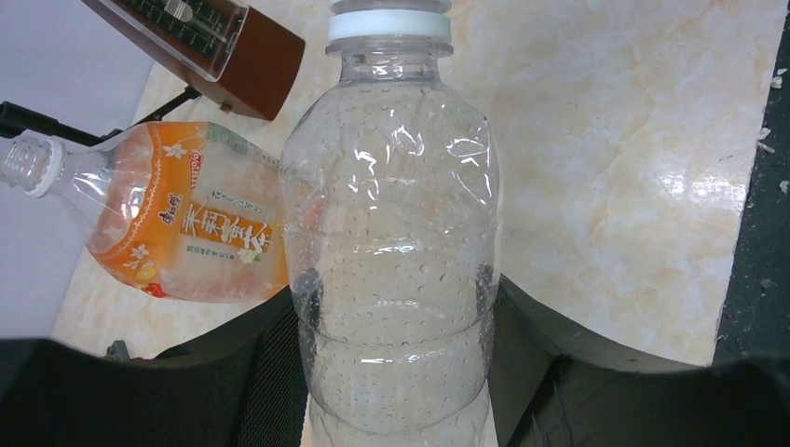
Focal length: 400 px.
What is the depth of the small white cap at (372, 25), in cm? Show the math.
Physical size ≈ 3.0 cm
Endpoints: (329, 25), (450, 26)
Apparent size = √((450 - 329)² + (26 - 25)²) = 121 px
Distance = focal length × physical size / apparent size = 400 × 3.0 / 121 = 9.9 cm
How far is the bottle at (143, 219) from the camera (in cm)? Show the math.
Physical size ≈ 10.2 cm
Endpoints: (143, 124), (143, 291)
Apparent size = 291 - 124 = 167 px
Distance = focal length × physical size / apparent size = 400 × 10.2 / 167 = 24.4 cm
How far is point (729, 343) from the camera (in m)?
0.194
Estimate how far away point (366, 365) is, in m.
0.096
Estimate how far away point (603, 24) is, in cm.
26.3
